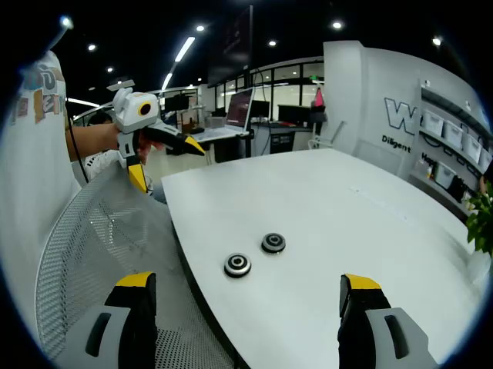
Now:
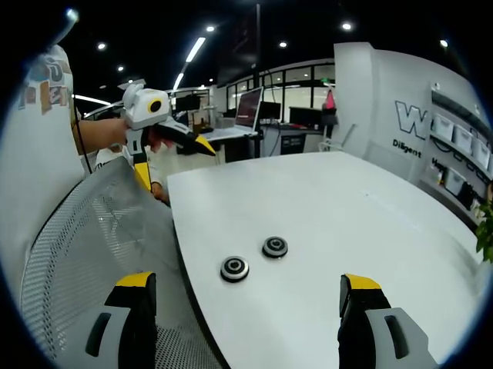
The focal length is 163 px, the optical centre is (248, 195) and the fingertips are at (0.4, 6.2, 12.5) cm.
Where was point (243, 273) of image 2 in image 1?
[245, 269]
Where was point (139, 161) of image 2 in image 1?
[133, 163]
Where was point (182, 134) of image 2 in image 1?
[172, 136]
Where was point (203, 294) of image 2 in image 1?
[209, 289]
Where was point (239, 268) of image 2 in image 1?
[242, 264]
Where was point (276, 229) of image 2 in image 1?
[272, 226]
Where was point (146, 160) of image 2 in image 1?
[140, 162]
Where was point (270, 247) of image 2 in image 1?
[269, 243]
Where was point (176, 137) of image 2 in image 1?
[166, 139]
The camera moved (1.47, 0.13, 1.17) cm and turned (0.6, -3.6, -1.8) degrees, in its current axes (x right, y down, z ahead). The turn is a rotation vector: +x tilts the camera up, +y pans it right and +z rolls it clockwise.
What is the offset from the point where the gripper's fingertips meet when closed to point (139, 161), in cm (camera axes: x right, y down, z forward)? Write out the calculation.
Match in image 1: (133, 163)
Lens distortion: too large to triangulate
Estimated depth ~ 23.1 cm
Right of the camera ~ -18.6 cm
Down from the camera ~ -5.9 cm
From the fingertips = (right, down, depth) - fingertips = (-18.6, -5.9, 23.1) - (0.4, 6.2, 12.5) = (-19.0, -12.1, 10.6) cm
Between the fingers? no
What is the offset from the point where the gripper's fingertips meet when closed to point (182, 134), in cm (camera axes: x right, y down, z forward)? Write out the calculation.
Match in image 1: (172, 136)
Lens distortion: too large to triangulate
Estimated depth ~ 25.7 cm
Right of the camera ~ -11.5 cm
Down from the camera ~ -10.6 cm
From the fingertips = (right, down, depth) - fingertips = (-11.5, -10.6, 25.7) - (0.4, 6.2, 12.5) = (-11.9, -16.8, 13.2) cm
Between the fingers? no
